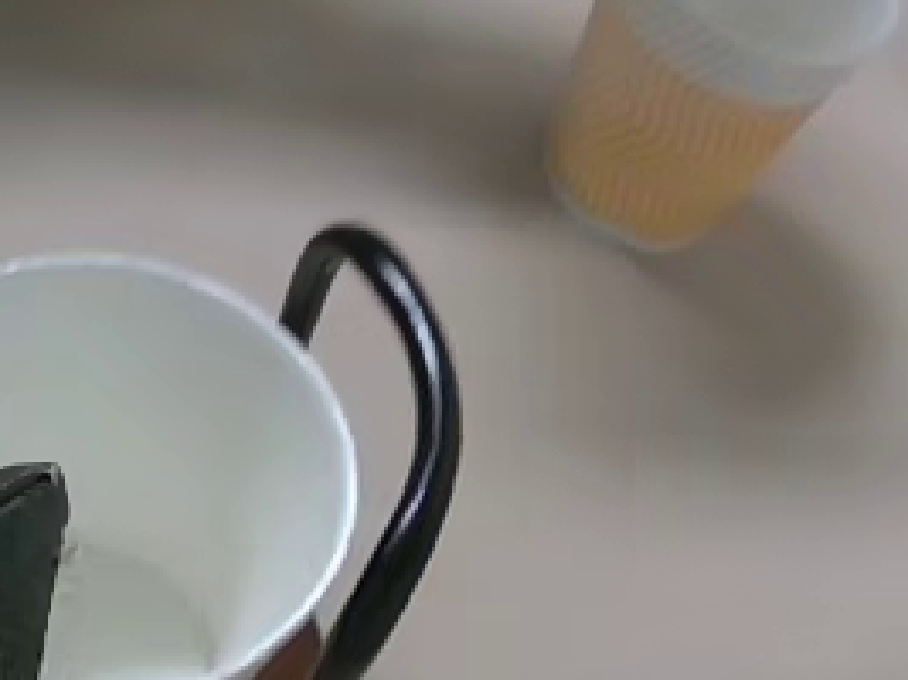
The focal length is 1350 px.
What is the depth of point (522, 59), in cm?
40.6
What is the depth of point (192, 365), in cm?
20.8
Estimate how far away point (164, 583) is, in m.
0.269
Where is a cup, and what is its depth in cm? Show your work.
Position in the image: (709, 56)
Endpoints: (590, 23), (822, 101)
Size in the image = √((822 - 590)² + (101 - 23)²) = 245 px
Actual size ≈ 6.0 cm
Depth = focal length × actual size / size in the image = 1350 × 6.0 / 245 = 33.1 cm
